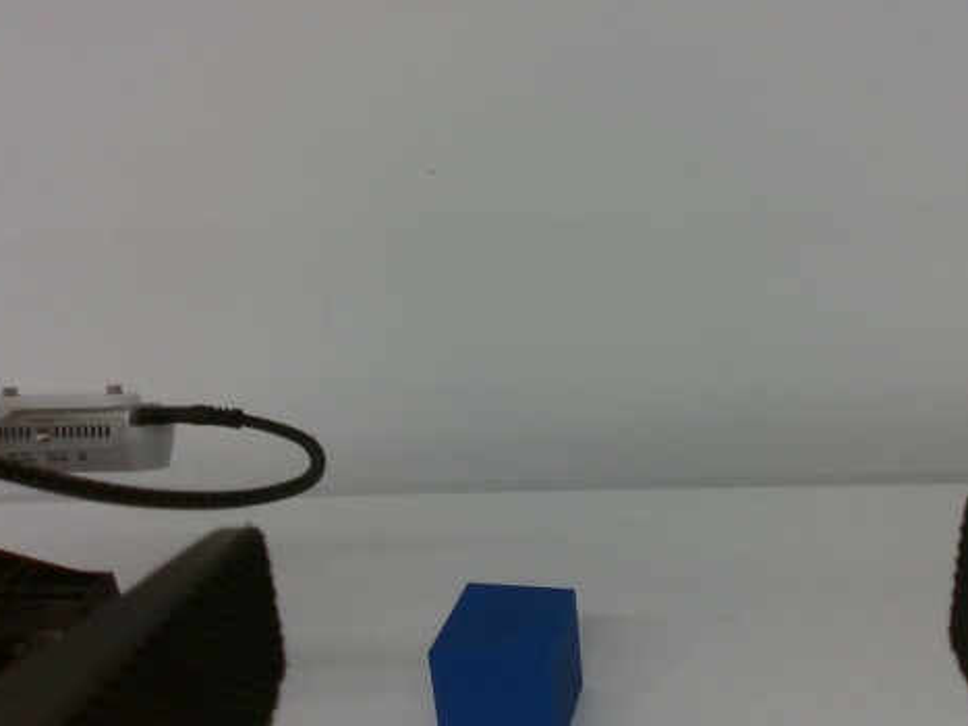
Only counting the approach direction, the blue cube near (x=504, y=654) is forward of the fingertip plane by 8 in.
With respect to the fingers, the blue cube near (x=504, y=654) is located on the left.
